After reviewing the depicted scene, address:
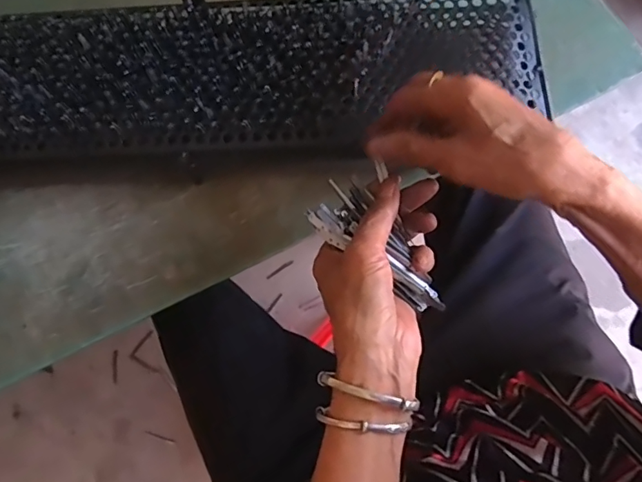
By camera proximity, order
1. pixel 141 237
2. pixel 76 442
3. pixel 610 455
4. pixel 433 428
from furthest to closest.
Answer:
1. pixel 76 442
2. pixel 141 237
3. pixel 433 428
4. pixel 610 455

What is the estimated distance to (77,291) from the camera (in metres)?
0.426

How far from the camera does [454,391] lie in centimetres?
43.2

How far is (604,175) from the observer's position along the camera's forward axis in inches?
11.07

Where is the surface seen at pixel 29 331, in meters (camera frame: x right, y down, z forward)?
(-0.268, 0.083, 0.423)

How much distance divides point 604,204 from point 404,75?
0.612 feet

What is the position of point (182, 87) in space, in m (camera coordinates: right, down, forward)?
(-0.113, -0.125, 0.375)

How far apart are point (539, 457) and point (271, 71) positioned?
0.347 metres

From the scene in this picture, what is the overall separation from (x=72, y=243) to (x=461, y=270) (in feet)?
1.328

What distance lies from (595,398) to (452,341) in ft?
0.569

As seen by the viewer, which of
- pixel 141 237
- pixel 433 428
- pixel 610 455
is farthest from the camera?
pixel 141 237

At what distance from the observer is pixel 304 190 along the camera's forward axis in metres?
0.456

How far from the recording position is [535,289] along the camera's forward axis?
506mm

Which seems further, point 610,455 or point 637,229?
point 610,455

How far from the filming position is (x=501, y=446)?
1.169ft

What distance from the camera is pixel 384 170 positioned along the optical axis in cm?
34.5

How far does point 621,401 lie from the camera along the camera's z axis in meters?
0.403

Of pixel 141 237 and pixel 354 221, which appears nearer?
pixel 354 221

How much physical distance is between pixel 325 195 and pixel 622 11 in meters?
1.259

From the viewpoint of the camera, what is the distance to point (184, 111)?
1.225 feet

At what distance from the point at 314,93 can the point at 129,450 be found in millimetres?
888

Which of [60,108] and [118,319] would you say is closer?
[60,108]

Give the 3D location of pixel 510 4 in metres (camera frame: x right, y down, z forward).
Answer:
(0.160, -0.202, 0.410)
